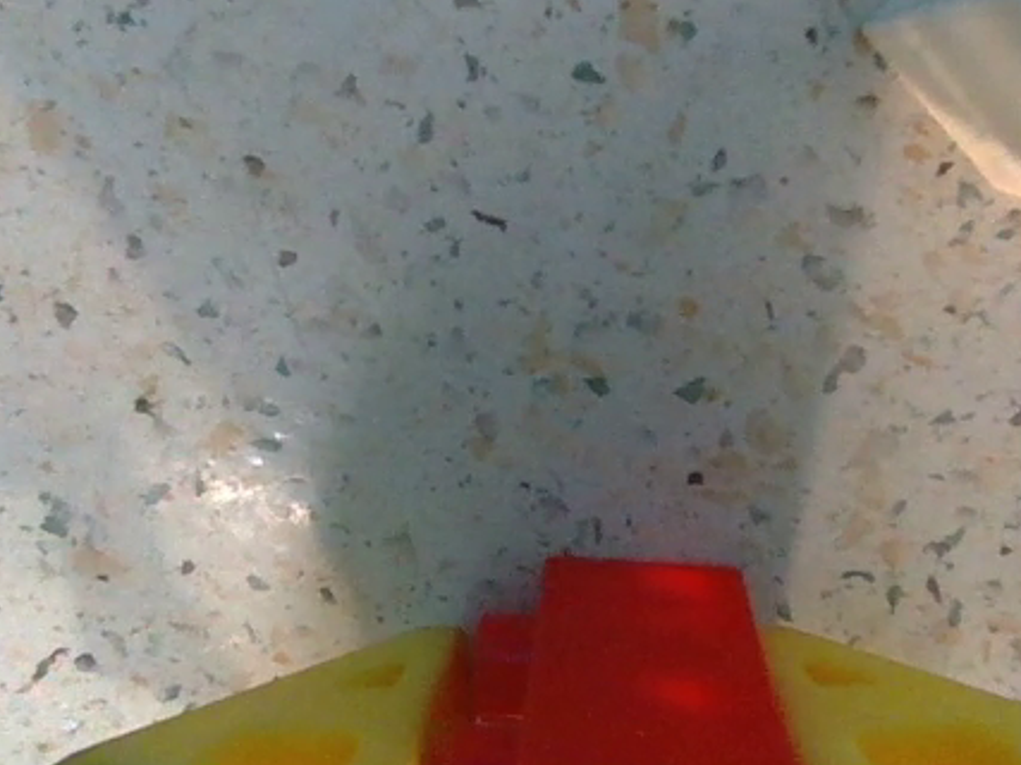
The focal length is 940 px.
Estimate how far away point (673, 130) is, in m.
0.08
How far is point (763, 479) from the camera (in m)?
0.09
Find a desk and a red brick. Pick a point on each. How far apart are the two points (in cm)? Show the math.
Desk: pixel (300, 103), depth ≈ 8.1 cm
Red brick: pixel (644, 689), depth ≈ 7.1 cm
Offset in the image plane ≈ 5.5 cm
Depth offset = 8.1 − 7.1 = 1.0 cm
Total distance = √(offset in the image plane² + depth offset²) = √(5.5² + 1.0²) = 5.6 cm
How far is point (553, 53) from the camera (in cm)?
7.9
